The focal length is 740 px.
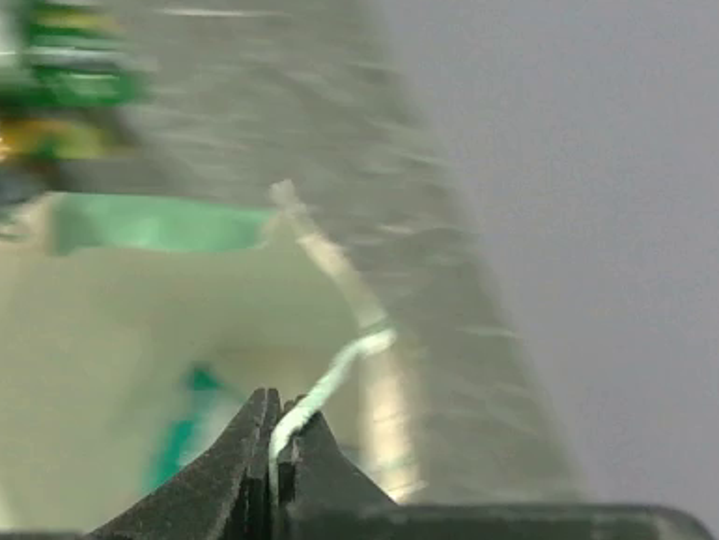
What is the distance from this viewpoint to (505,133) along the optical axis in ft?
2.192

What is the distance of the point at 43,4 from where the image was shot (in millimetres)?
412

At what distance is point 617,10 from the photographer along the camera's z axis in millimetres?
572

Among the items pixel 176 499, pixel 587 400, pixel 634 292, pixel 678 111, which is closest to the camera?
pixel 176 499

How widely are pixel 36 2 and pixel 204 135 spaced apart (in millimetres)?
181

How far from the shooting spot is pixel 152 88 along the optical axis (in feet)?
1.844

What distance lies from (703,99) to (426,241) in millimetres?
244

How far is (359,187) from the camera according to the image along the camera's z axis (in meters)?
0.650

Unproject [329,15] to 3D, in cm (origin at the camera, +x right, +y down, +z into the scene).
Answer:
(-2.9, -23.8, 70.6)

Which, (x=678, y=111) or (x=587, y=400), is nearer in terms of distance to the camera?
(x=678, y=111)

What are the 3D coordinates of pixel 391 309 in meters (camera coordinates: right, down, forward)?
(0.026, 0.034, 0.620)

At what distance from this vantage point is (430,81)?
2.347 feet

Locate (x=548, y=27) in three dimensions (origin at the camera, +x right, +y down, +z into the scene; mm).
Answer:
(151, -195, 616)

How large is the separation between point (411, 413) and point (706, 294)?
0.793ft

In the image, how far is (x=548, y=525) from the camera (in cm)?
4.3

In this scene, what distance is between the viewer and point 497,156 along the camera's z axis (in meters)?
0.680

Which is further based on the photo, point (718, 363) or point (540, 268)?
point (540, 268)

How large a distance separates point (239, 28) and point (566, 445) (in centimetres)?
47.5

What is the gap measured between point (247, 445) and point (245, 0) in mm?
604

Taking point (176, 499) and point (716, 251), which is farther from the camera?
point (716, 251)

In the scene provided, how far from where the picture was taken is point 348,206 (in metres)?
0.635

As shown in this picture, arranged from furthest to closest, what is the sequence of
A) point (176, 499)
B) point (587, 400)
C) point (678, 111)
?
point (587, 400) > point (678, 111) > point (176, 499)

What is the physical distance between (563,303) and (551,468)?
14.9cm
